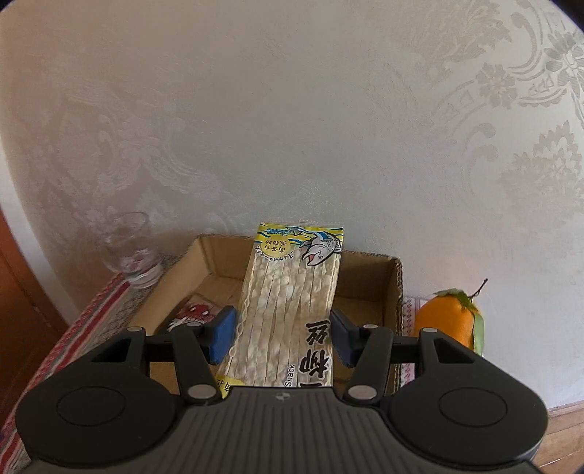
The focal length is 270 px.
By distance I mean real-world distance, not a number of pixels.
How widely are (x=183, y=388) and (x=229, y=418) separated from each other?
0.63 inches

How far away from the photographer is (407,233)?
11.16 inches

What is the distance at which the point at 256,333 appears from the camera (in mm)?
130

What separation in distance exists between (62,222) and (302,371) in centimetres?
66.4

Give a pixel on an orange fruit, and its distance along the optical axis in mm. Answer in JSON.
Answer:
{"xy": [450, 319], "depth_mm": 227}

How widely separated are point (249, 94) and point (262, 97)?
0.56 inches

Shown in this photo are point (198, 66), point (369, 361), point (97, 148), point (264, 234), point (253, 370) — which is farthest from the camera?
point (97, 148)

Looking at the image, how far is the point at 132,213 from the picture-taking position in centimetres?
36.6

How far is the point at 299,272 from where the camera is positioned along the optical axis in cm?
14.8

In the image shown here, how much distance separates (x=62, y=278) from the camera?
67.6 centimetres

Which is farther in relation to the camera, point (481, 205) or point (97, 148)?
point (97, 148)

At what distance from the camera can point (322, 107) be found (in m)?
0.230

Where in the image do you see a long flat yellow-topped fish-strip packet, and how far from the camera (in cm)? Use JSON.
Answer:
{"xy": [288, 303], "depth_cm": 13.9}

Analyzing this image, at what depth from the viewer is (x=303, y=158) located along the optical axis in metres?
0.268

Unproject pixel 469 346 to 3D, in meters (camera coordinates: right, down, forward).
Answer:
(0.189, 0.098, 0.215)

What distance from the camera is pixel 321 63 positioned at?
20.4 cm

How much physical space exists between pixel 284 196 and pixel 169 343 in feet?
0.786

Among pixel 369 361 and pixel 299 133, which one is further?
pixel 299 133

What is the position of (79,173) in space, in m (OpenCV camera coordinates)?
(-0.371, -0.140, 0.372)
